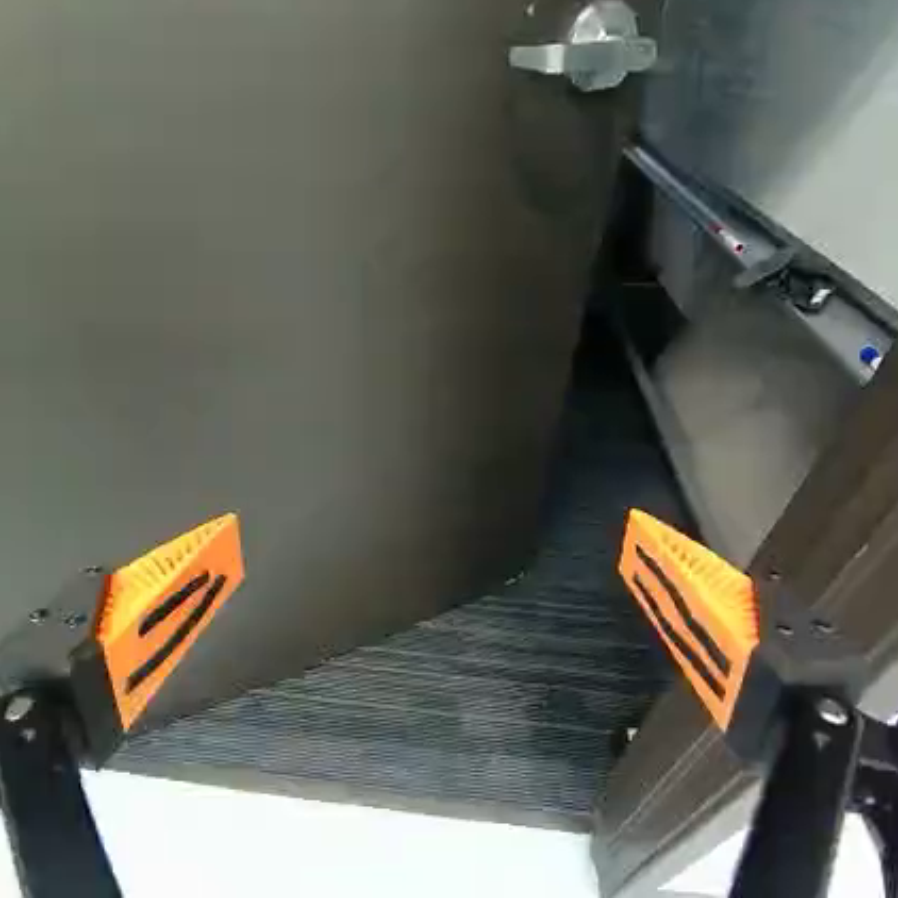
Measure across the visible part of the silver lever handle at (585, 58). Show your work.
Real size ~ 7.0 cm
Endpoints: (569, 30), (601, 87)
Size in the image = sqrt((601 - 569)**2 + (87 - 30)**2) = 65 px
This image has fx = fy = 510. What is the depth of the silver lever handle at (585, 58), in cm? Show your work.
Distance = focal length * real size / size in the image = 510 * 7.0 / 65 = 54.9 cm
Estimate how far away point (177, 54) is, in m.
0.41
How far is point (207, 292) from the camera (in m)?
0.53
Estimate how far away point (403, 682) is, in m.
1.01
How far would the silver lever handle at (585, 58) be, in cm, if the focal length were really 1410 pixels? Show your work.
Distance = focal length * real size / size in the image = 1410 * 7.0 / 65 = 151.8 cm
